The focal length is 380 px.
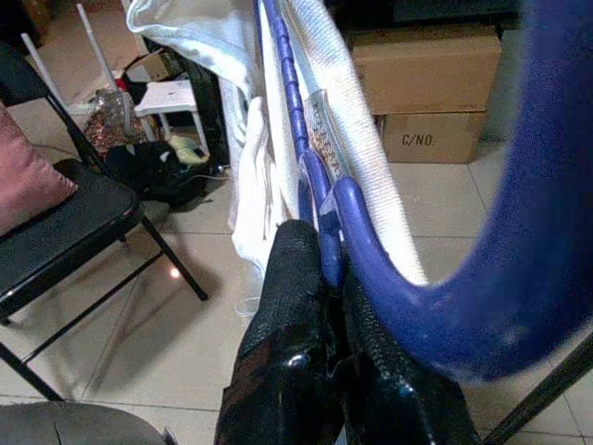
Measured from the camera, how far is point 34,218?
0.84 meters

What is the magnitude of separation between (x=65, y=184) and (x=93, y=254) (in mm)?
194

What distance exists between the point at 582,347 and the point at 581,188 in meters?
0.48

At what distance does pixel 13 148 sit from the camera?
78.2 cm

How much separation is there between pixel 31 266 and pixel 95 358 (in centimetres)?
37.6

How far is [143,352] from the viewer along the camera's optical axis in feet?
3.23

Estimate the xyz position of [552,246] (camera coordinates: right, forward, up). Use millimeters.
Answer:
(36, 51, -4)

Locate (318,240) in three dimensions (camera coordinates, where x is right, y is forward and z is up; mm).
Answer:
(5, 80, -5)

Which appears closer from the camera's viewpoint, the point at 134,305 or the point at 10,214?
the point at 10,214

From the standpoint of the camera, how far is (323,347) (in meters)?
0.06

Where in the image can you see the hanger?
(324, 214)

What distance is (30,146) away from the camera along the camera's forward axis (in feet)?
2.65

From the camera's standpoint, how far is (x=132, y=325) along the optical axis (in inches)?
41.33

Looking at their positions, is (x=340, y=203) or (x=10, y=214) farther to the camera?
(x=10, y=214)

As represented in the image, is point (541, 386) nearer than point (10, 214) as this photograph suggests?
Yes

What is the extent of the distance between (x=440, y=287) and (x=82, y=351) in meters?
1.18

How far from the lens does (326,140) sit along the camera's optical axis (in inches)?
3.97

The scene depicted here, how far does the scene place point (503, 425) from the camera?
0.56 metres
